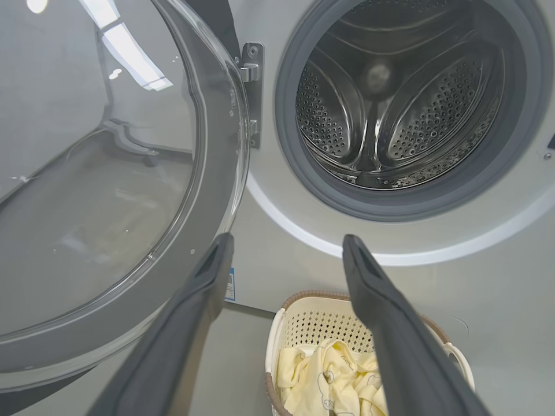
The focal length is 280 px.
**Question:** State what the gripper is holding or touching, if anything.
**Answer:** The gripper's fingers are open and don't appear to be holding anything.

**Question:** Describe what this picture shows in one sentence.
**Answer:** A gripper's two dark fingers are in front of an open front-loading washing machine with an empty metal drum, above a cream basket holding pale yellow fabric.

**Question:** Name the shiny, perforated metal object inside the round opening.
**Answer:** A washing machine drum.

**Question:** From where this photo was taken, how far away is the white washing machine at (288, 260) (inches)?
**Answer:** about 20.1 in

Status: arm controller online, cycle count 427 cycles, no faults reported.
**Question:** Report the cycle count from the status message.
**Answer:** 427 cycles

